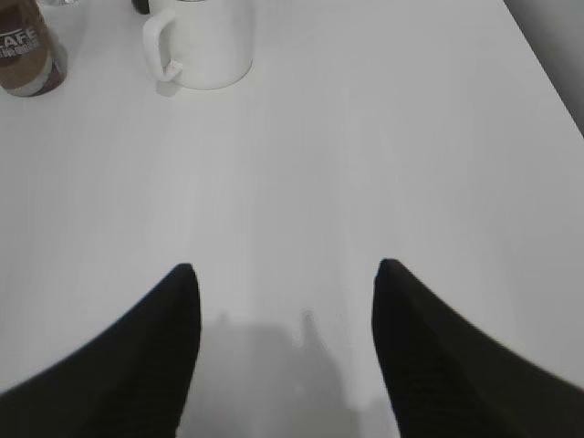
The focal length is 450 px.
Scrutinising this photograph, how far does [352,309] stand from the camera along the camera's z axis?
0.949 ft

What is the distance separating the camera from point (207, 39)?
0.37 metres

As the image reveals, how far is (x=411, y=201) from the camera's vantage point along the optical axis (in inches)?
13.43

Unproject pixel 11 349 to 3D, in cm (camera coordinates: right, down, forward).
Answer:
(-16.8, 8.7, 26.9)

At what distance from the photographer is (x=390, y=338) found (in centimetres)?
10.7

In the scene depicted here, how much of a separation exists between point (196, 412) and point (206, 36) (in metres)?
0.28

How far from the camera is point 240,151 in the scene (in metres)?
0.37

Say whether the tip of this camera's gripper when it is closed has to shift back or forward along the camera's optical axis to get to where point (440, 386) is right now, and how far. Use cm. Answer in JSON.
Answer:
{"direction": "back", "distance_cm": 4.3}

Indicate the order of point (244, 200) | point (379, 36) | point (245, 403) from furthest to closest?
point (379, 36) > point (244, 200) > point (245, 403)

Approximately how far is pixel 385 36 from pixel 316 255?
267mm

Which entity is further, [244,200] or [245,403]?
[244,200]

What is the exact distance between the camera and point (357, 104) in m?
0.40

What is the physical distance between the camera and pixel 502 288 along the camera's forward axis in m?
0.30

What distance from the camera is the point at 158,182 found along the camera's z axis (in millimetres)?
344

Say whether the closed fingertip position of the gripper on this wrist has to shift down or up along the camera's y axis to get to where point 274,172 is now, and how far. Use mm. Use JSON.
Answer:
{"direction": "up", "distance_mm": 49}

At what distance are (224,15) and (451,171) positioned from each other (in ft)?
0.73

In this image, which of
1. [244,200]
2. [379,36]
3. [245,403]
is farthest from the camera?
[379,36]

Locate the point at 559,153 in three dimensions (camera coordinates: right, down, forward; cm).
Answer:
(22.0, -4.0, 37.4)

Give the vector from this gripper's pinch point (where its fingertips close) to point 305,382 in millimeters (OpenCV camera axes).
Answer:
(8, 80, 142)

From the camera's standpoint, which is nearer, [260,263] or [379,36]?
[260,263]

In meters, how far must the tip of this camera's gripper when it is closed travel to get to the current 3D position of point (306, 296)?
0.18

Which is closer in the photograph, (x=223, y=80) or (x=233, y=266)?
(x=233, y=266)

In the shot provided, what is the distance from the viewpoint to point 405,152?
0.37m

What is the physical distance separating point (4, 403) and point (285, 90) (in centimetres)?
37.2

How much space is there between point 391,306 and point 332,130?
289 mm

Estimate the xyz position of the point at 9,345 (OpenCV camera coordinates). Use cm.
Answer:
(-17.0, 8.6, 27.0)

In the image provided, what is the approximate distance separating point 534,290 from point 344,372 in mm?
142
